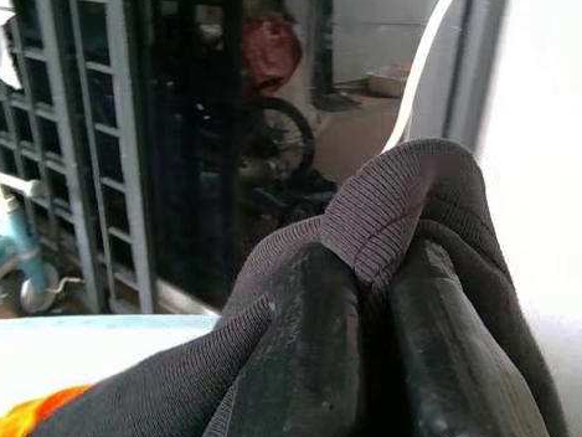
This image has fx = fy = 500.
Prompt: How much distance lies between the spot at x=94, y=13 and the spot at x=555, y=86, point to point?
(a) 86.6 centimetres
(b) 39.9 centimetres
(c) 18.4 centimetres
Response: a

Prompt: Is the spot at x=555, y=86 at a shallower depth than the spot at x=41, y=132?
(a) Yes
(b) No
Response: a

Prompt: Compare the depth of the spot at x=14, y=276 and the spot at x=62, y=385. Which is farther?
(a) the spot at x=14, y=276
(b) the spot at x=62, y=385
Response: a

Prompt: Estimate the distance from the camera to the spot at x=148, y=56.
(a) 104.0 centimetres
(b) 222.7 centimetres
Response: a

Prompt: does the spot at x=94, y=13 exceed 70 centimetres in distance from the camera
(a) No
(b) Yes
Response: b

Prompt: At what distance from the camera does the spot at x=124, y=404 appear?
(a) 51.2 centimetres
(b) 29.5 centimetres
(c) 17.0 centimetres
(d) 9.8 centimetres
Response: d

